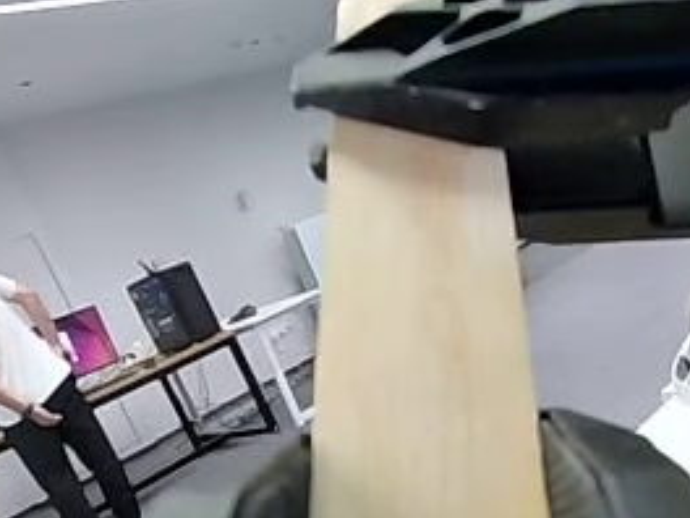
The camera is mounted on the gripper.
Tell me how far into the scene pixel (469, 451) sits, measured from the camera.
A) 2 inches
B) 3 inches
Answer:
B) 3 inches
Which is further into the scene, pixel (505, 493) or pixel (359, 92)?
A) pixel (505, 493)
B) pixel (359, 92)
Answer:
B) pixel (359, 92)
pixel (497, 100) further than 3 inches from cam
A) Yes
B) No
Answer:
A) Yes
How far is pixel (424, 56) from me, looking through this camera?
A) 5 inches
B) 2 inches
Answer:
A) 5 inches
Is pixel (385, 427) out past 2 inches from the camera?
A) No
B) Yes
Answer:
B) Yes
